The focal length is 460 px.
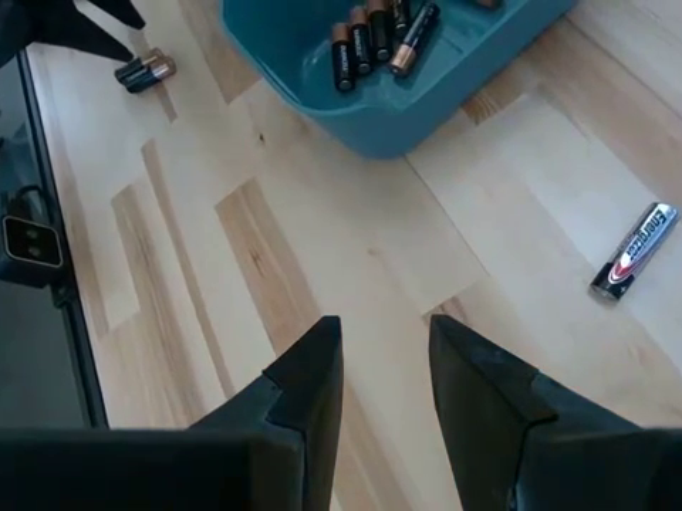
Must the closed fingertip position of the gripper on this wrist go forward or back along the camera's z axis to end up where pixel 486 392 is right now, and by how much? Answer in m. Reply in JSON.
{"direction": "back", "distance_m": 0.039}

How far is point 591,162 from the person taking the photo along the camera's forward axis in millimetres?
243

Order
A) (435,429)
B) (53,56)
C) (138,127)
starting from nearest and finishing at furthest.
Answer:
(435,429) → (138,127) → (53,56)

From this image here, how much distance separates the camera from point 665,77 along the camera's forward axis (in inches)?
9.45

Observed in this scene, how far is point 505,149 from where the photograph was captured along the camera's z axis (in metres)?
0.264

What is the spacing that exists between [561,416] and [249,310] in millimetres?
259

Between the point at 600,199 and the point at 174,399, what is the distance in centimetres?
28.3

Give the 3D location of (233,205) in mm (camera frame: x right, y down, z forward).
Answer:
(-77, -36, 334)

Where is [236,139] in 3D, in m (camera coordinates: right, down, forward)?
(-0.079, -0.088, 0.351)

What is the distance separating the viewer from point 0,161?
0.477m

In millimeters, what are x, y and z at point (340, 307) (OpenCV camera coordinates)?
(-1, 31, 278)

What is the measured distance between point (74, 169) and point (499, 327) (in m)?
0.393

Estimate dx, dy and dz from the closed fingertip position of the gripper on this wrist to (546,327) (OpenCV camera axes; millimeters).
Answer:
(92, 16, 121)

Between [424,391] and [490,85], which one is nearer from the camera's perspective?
[424,391]

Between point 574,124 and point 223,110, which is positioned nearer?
point 574,124

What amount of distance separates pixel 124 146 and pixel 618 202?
0.378 metres

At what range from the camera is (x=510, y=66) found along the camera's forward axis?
27.7 cm

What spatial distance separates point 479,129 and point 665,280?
12.5cm

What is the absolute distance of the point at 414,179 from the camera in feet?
0.924

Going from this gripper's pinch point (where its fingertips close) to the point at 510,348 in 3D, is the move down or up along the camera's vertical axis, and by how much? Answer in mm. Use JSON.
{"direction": "down", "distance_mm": 27}

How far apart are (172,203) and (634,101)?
0.311 meters

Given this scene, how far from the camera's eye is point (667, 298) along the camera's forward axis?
0.212 m

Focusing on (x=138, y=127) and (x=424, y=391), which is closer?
(x=424, y=391)

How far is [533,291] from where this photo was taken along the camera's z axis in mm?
236

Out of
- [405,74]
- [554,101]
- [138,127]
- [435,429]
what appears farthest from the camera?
[138,127]

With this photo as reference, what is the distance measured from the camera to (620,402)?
208 millimetres

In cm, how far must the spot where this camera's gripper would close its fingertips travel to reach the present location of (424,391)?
14.9
